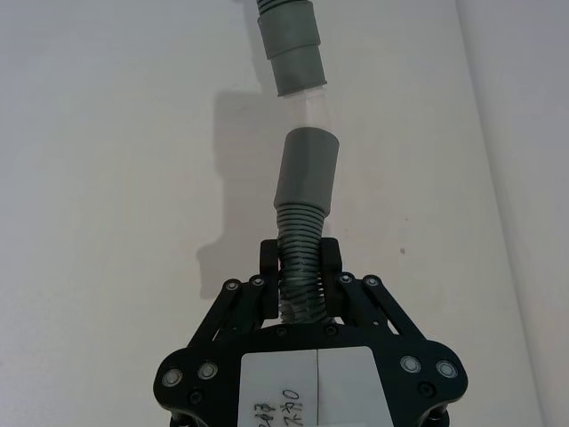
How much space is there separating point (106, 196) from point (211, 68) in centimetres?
10.9

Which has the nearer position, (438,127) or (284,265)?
(284,265)

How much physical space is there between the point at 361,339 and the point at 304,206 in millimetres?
69

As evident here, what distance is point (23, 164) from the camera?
0.19 metres

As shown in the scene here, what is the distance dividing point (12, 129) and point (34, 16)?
70 mm

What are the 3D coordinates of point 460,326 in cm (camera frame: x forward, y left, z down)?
(27.4, -13.8, 9.0)

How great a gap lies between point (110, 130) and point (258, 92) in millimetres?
100

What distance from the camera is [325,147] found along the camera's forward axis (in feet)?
0.56

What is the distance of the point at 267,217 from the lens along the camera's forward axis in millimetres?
233

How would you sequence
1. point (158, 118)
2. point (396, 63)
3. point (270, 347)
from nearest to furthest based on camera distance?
point (270, 347) → point (158, 118) → point (396, 63)

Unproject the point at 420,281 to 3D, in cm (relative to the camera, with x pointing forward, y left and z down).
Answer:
(26.8, -10.4, 5.3)

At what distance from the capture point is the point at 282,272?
0.528 feet

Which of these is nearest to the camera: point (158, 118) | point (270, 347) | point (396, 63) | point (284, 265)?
point (270, 347)

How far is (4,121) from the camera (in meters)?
0.19

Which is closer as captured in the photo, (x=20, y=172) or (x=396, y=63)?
(x=20, y=172)

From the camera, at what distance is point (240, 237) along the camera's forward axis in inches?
8.85

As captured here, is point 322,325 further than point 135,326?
No

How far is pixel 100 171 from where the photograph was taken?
8.01 inches

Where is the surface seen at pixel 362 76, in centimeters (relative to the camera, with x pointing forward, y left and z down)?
(28.1, -6.1, -11.0)

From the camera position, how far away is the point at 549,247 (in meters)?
0.33

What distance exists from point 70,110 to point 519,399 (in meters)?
0.39

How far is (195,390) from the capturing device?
0.318ft

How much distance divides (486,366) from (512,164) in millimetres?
184
